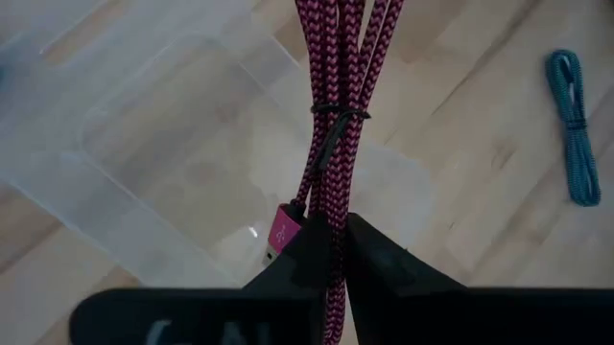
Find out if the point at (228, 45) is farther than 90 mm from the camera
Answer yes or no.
yes

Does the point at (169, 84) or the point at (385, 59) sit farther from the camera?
My answer is the point at (385, 59).

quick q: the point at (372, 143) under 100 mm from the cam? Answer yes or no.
no

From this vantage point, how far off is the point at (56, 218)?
It's roughly 185 mm from the lens.

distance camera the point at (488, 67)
About 288 mm.

